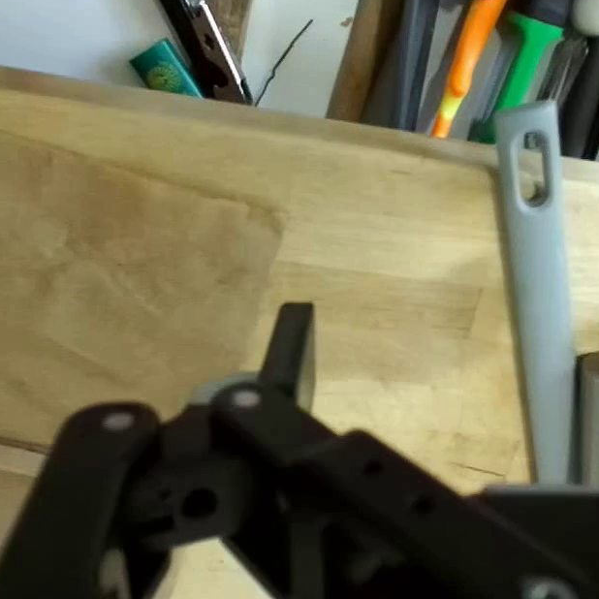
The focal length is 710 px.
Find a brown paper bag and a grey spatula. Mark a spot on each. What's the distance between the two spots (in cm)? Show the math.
Brown paper bag: at (4, 270), depth ≈ 24.0 cm
Grey spatula: at (540, 289), depth ≈ 25.0 cm
Difference across the image ≈ 18.3 cm
Depth difference = 25.0 − 24.0 = 1.0 cm
Total distance = √(difference across the image² + depth difference²) = √(18.3² + 1.0²) = 18.3 cm
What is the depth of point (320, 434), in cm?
10.4
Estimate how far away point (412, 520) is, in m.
0.08
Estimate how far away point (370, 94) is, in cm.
40.3
